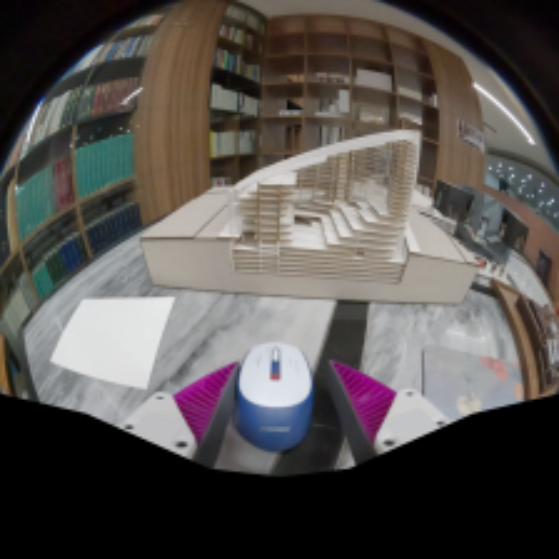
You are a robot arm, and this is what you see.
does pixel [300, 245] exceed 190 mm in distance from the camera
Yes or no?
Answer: Yes
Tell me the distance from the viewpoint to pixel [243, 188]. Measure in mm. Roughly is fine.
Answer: Roughly 237 mm
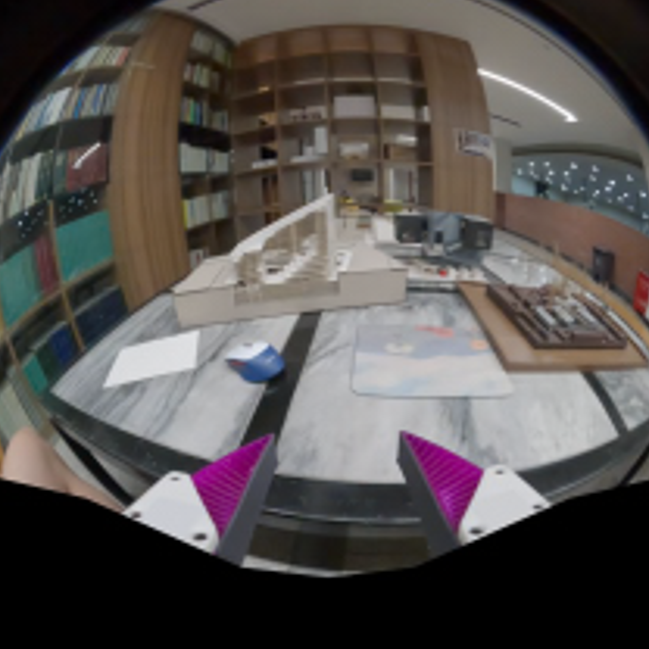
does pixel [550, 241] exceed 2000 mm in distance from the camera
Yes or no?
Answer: Yes
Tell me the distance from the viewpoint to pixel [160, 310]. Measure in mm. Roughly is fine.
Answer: Roughly 698 mm
